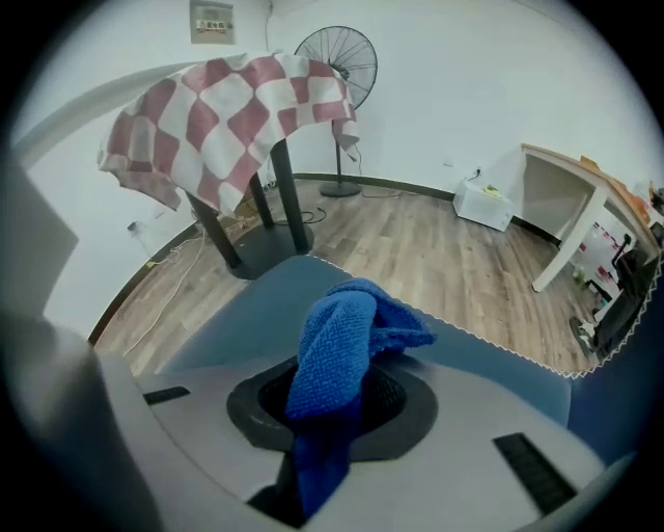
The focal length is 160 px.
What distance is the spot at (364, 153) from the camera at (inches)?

I'd say 55.6 in.

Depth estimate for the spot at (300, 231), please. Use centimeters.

The camera is 81.5 cm from the spot at (300, 231).

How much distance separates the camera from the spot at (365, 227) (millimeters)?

It's roughly 1022 mm from the lens.

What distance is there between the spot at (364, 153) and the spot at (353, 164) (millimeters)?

Somewhere around 186 mm.

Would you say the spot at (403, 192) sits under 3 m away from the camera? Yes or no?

yes

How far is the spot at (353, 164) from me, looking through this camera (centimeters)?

Depth: 155.6 cm.

